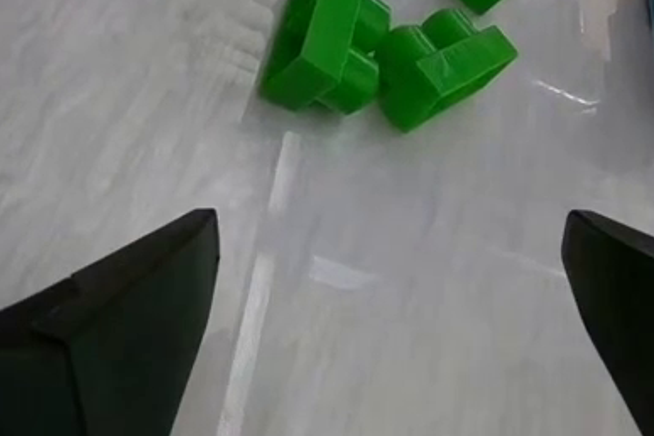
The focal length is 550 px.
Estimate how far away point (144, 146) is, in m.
0.187
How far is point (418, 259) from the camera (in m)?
0.225
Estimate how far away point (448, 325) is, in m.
0.220
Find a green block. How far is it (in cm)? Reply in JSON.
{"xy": [335, 17], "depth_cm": 21.0}
